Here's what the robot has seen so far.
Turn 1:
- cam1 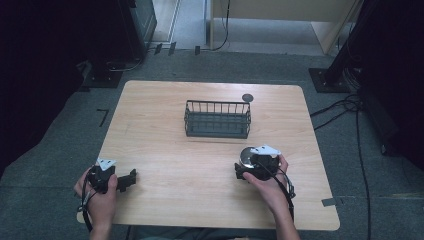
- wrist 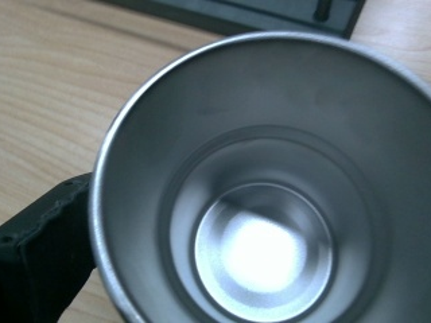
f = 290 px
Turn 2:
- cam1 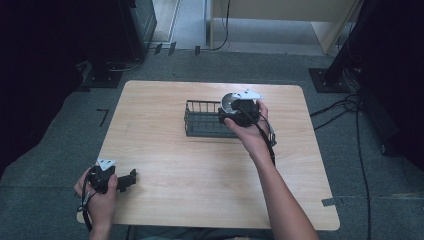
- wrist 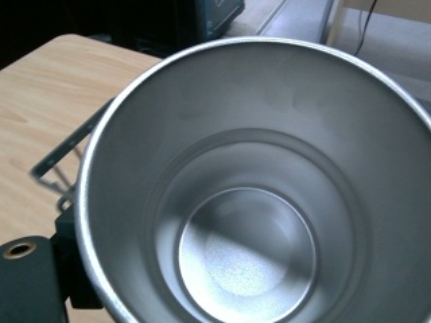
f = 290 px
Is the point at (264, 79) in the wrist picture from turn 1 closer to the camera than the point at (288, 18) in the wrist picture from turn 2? Yes
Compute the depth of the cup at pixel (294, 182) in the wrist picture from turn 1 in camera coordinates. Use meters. 0.120 m
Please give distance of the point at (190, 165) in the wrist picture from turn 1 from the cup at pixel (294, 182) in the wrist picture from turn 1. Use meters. 0.045 m
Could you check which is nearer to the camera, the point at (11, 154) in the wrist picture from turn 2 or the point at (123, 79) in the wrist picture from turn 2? The point at (11, 154) in the wrist picture from turn 2
